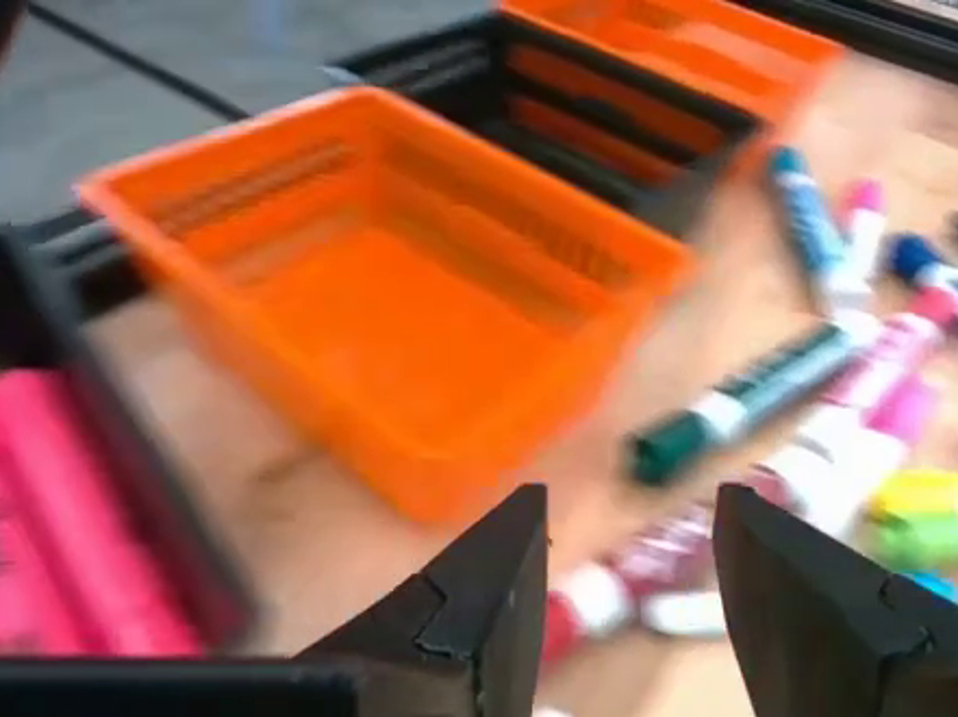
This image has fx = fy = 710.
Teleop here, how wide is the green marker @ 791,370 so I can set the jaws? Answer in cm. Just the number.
1.8
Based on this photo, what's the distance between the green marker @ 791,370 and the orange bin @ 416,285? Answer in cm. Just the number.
14.4
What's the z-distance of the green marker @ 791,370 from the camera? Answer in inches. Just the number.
9.7
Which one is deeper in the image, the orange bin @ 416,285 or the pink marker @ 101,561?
orange bin
